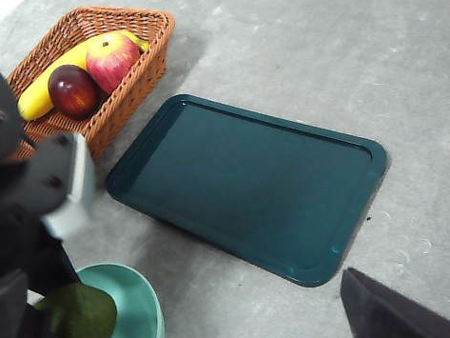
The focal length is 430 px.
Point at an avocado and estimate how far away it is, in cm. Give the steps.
Position in the image: (83, 318)
Edges: (60, 337), (101, 290)
Apparent span = √((101 − 60)² + (337 − 290)²) = 62 px
Real span ≈ 4.1 cm
Distance = focal length × real span / apparent span = 430 × 4.1 / 62 = 28.4 cm
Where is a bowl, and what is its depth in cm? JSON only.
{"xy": [143, 334], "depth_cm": 36.3}
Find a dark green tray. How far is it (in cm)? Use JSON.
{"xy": [252, 182], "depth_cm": 43.7}
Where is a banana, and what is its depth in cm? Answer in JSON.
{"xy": [48, 86], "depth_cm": 53.4}
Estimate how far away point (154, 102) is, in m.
0.557
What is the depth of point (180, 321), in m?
0.379
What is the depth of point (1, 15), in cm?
82.3
